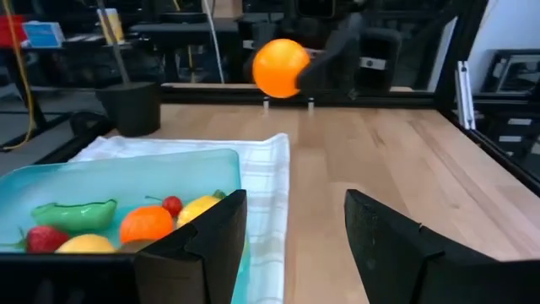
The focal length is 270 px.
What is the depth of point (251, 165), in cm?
42.8
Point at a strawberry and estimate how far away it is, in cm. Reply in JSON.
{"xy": [44, 240], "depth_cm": 27.1}
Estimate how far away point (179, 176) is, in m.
0.348
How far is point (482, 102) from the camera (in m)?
0.628
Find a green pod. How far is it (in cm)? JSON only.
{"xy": [89, 216], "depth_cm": 29.7}
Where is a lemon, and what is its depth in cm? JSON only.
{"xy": [87, 243], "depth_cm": 24.5}
